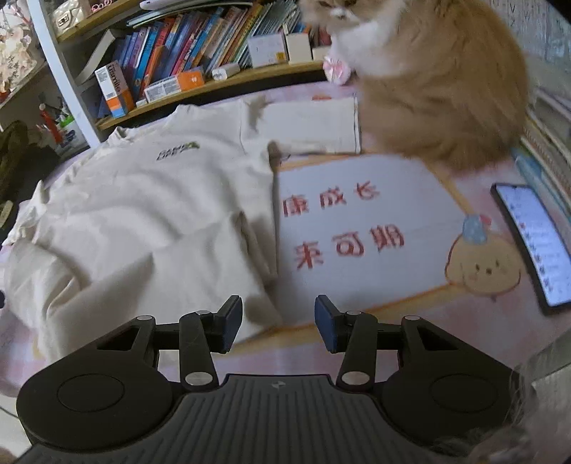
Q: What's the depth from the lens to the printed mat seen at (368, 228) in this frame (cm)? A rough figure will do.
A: 24 cm
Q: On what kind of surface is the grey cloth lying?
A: The grey cloth is lying on a pale mat printed with red letters and pictures.
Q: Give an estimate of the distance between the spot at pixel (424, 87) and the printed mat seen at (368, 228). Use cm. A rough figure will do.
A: 19 cm
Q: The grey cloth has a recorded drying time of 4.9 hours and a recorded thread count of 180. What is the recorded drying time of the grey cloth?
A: The recorded drying time of the grey cloth is 4.9 hours.
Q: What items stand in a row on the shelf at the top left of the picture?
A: Books
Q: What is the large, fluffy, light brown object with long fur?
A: A furry animal, likely a cat
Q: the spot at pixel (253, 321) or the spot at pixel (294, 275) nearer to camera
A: The spot at pixel (253, 321)
